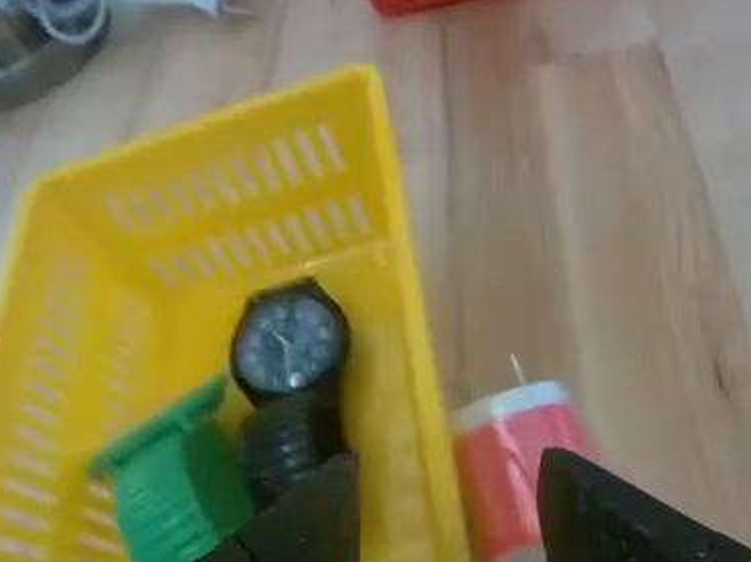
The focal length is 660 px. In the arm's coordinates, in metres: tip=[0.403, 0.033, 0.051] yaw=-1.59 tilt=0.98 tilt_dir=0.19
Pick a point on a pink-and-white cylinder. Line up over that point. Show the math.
Pink-and-white cylinder: pixel (515, 478)
Spot straight below the gripper: (459, 486)
Offset right in the picture ≈ 0.006 m
Offset up in the picture ≈ 0.013 m
Picture right, in the arm's axes = (cos(yaw), sin(yaw)) = (cos(-1.59), sin(-1.59)) = (-0.019, -1.000)
Picture up, in the arm's axes = (-sin(yaw), cos(yaw)) = (1.000, -0.019)
Move = offset right * picture right + offset up * picture up = 0.006 * (-0.019, -1.000) + 0.013 * (1.000, -0.019) = (0.013, -0.006) m
Goal = tip + move = (0.403, 0.033) + (0.013, -0.006) = (0.416, 0.027) m
Distance to move = sqrt(0.013^2 + (-0.006)^2) = 0.014 m
Lined up before the move (within 0.02 m)? 0.014 < 0.02, so yes
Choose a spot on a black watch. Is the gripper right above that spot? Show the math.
Black watch: pixel (286, 346)
Spot straight below the gripper: (459, 486)
Offset right in the picture ≈ -0.054 m
Offset up in the picture ≈ 0.065 m
Picture right, in the arm's axes = (cos(yaw), sin(yaw)) = (cos(-1.59), sin(-1.59)) = (-0.019, -1.000)
Picture up, in the arm's axes = (-sin(yaw), cos(yaw)) = (1.000, -0.019)
Move = offset right * picture right + offset up * picture up = -0.054 * (-0.019, -1.000) + 0.065 * (1.000, -0.019) = (0.066, 0.053) m
Goal = tip + move = (0.403, 0.033) + (0.066, 0.053) = (0.469, 0.086) m
Distance to move = sqrt(0.066^2 + 0.053^2) = 0.085 m
Lined up (within 0.02 m)? 0.085 >= 0.02, so no
